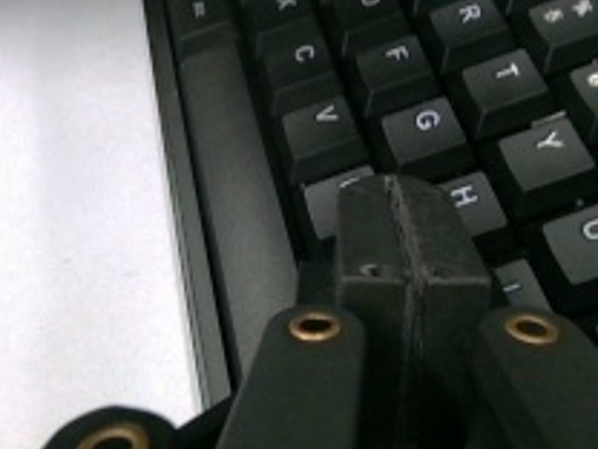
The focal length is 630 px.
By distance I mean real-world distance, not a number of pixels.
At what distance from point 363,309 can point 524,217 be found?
55mm

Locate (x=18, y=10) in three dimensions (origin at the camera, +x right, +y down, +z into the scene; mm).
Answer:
(-90, -69, 198)

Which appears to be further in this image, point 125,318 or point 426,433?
point 125,318

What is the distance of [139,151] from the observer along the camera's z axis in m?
0.161

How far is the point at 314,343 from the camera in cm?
6.6

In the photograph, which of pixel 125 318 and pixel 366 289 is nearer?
pixel 366 289

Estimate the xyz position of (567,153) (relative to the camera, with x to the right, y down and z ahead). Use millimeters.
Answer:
(50, -13, 113)

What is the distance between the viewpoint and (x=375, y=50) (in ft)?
0.446

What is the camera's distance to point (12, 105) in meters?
0.179

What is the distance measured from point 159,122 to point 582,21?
0.341ft

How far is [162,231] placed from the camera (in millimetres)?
148

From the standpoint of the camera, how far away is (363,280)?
0.070 m

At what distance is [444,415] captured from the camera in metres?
0.076

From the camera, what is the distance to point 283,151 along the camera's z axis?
0.133 meters

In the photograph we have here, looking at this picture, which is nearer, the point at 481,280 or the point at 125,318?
the point at 481,280

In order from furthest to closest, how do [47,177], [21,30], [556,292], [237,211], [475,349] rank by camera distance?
[21,30] > [47,177] > [237,211] > [556,292] > [475,349]

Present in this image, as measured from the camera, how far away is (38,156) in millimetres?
167

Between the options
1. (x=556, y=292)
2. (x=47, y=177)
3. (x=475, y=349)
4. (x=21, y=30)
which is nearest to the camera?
(x=475, y=349)

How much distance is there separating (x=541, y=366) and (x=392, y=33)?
3.82 inches

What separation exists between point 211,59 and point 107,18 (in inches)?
2.29

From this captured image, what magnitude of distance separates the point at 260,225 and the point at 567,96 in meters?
0.066

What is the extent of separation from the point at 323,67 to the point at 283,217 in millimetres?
37

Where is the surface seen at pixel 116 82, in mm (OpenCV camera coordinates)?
(-51, -40, 174)
